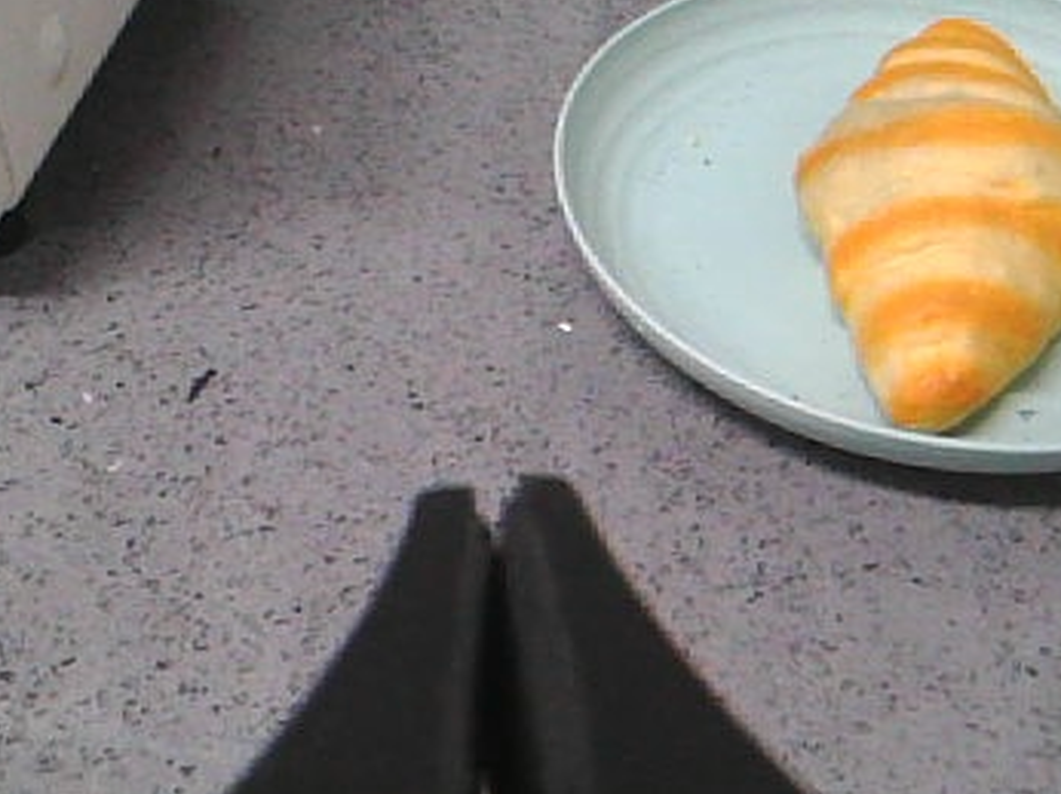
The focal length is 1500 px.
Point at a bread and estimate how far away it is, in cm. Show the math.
Location: (973, 222)
Edge pixels: (846, 107), (1047, 347)
Size in pixels = sqrt((1047 - 846)^2 + (347 - 107)^2) = 313 px
Real size: about 7.9 cm
Depth = focal length * real size / size in pixels = 1500 * 7.9 / 313 = 37.9 cm
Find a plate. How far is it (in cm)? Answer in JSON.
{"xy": [694, 111], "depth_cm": 45.8}
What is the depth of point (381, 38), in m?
0.498
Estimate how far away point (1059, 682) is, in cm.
31.4
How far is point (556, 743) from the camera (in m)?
0.078
